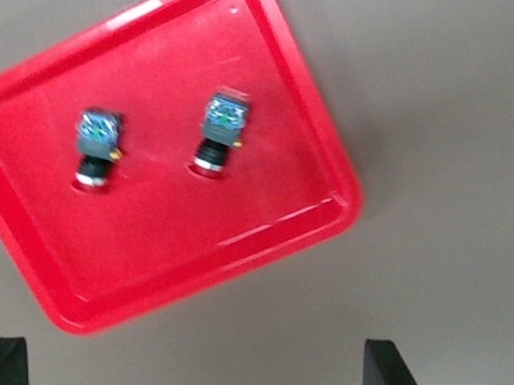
width of the red tray?
A) 561mm
B) 330mm
C) 954mm
Answer:
B
Tell me how far into the scene the red tray sits, measured from the camera.
A) 1165mm
B) 2409mm
C) 272mm
D) 563mm
Answer:
D
